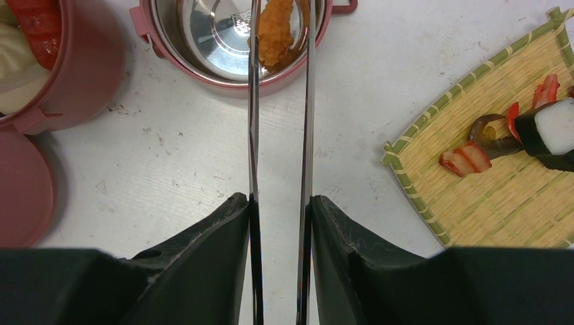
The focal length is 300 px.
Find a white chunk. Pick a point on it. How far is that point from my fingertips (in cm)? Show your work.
Where the fingertips would meet: pixel (278, 198), depth ≈ 14.9 cm
White chunk: pixel (555, 118), depth ≈ 25.1 cm
Ahead = object depth - fingertip depth = 25.1 - 14.9 = 10.2 cm
Right of the fingertips ≈ 23.7 cm
Down from the fingertips ≈ -5.6 cm
Distance = sqrt(ahead^2 + right^2 + down^2) = sqrt(10.2^2 + 23.7^2 + (-5.6)^2) = 26.4 cm
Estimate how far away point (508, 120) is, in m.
0.28
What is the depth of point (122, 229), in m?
0.29
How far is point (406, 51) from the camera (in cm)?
29.2
